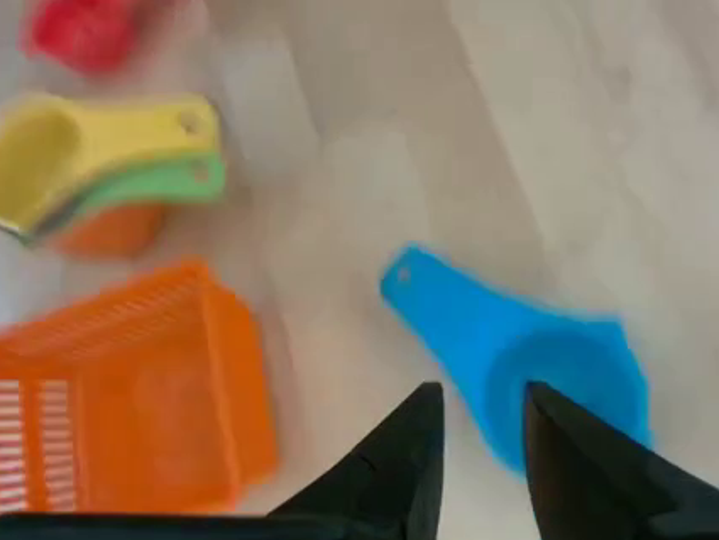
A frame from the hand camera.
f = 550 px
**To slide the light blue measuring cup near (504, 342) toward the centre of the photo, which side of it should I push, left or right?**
right

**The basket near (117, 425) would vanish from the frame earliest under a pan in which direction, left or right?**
right

